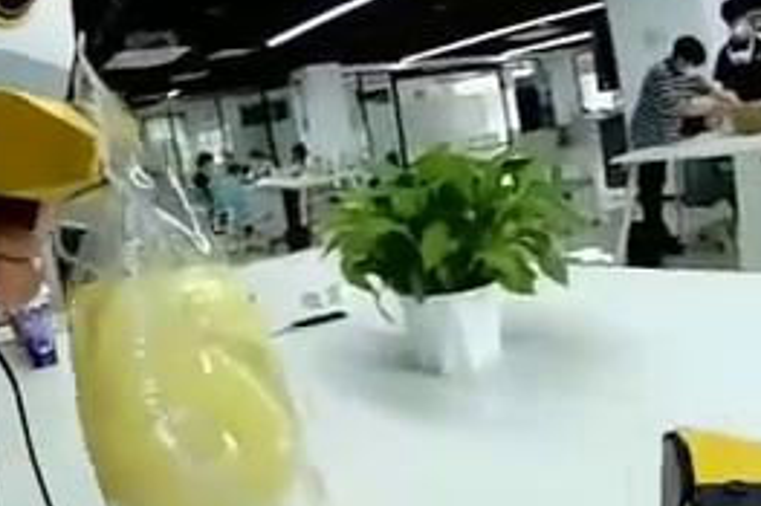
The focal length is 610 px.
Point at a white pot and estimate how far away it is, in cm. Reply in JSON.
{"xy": [452, 331], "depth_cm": 81.2}
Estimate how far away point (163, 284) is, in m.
0.111
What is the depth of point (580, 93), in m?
5.391
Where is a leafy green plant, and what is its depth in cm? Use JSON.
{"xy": [458, 224], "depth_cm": 78.4}
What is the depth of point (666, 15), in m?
4.436
